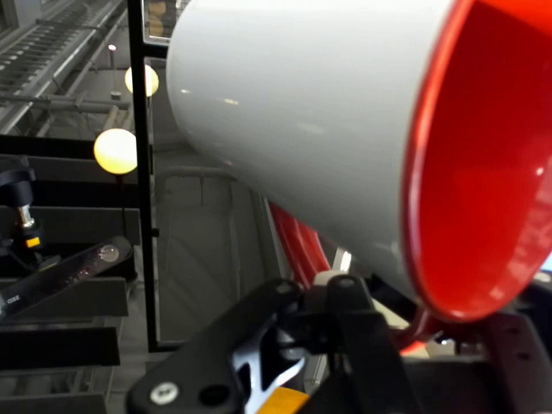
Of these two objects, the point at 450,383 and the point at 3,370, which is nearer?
the point at 450,383

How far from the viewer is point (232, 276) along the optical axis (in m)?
2.635

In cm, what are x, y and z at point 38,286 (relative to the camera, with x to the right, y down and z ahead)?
(-25.0, 8.4, 45.8)

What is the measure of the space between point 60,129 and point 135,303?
2405 millimetres

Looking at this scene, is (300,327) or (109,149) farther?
(109,149)

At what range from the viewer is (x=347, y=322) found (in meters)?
0.098

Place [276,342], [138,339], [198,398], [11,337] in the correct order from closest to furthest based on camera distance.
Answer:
[198,398] → [276,342] → [11,337] → [138,339]

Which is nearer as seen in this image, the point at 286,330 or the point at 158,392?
the point at 158,392

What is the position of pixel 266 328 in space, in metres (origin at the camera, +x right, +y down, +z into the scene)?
(-0.002, 0.031, 0.109)

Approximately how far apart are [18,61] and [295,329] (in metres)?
5.451

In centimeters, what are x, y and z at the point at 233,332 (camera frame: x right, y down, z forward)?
(-1.0, 3.1, 10.4)

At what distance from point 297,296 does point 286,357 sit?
0.059 ft

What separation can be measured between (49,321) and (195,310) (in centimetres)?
74.7

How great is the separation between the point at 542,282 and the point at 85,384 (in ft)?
7.950

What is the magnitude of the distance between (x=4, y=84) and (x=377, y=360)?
201.23 inches

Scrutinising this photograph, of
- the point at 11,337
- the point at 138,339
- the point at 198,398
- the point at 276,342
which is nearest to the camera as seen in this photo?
the point at 198,398

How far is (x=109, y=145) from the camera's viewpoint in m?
2.509

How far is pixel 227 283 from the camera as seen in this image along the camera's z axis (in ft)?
8.533

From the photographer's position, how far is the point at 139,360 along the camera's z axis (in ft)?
7.962

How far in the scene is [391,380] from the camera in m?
0.080

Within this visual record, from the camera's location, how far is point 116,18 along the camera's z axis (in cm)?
610.6

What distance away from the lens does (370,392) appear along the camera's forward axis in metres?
0.078

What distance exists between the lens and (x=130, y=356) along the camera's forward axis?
95.05 inches
